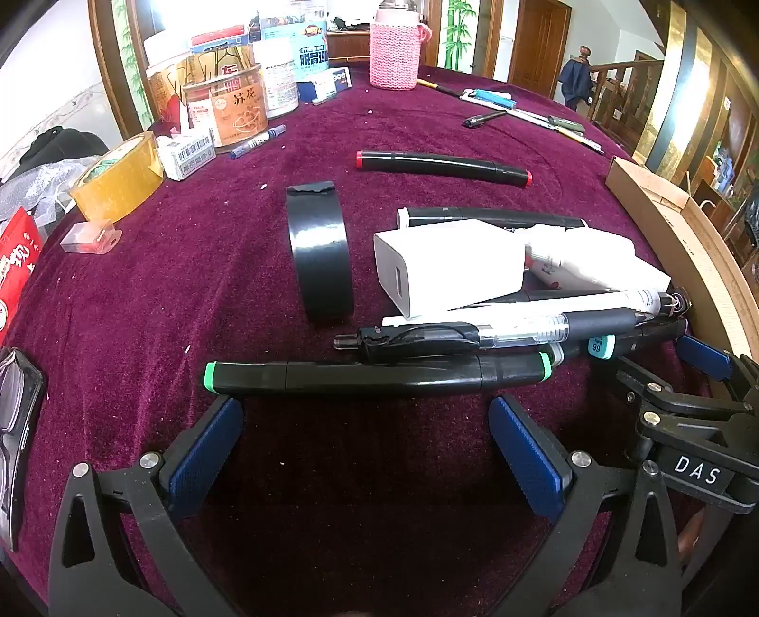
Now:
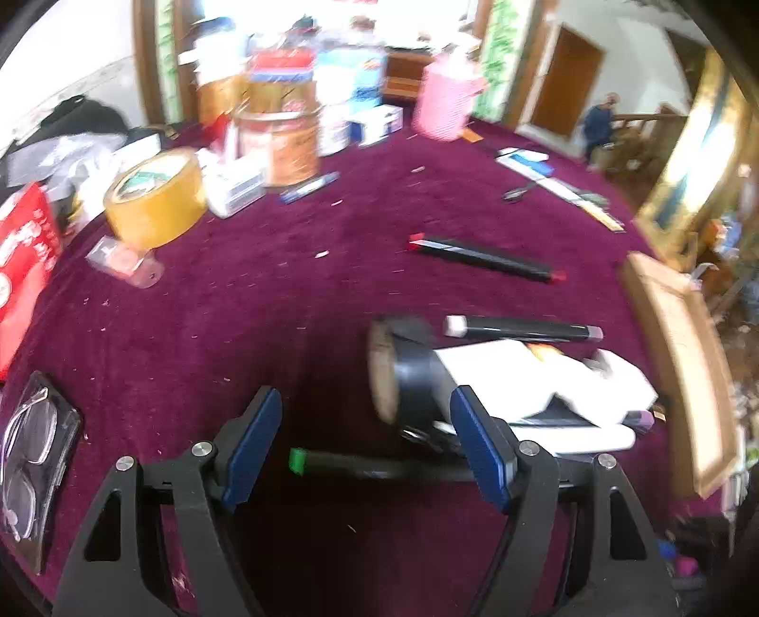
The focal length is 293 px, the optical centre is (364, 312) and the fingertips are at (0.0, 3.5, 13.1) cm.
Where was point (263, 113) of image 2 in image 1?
[203, 80]
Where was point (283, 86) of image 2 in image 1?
[217, 51]
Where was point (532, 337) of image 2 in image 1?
[497, 220]
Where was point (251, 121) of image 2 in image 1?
[192, 89]
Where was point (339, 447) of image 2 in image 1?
[267, 359]
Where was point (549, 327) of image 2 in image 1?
[521, 215]
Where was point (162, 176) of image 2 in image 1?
[120, 156]
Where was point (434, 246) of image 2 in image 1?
[379, 156]
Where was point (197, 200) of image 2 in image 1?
[153, 170]
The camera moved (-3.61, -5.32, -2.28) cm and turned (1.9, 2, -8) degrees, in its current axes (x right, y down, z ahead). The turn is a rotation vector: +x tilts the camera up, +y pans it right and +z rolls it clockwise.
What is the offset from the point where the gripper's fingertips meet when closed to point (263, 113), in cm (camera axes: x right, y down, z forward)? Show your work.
Same point in image 1: (203, 80)
Lens distortion: too large to triangulate
Depth by eye ≈ 19.9 cm
Right of the camera ≈ -8.6 cm
Down from the camera ≈ -17.1 cm
Offset = (right, down, depth) - fingertips = (-8.6, -17.1, 19.9) - (0.0, 3.5, 13.1) = (-8.6, -20.6, 6.8) cm
If I closed now, would that point be between the fingertips? no
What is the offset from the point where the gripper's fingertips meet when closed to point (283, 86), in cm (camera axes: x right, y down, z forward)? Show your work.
Same point in image 1: (217, 51)
Lens distortion: too large to triangulate
Depth by eye ≈ 18.5 cm
Right of the camera ≈ -6.8 cm
Down from the camera ≈ -19.0 cm
Offset = (right, down, depth) - fingertips = (-6.8, -19.0, 18.5) - (0.0, 3.5, 13.1) = (-6.8, -22.5, 5.4) cm
If I closed now, would that point be between the fingertips? no
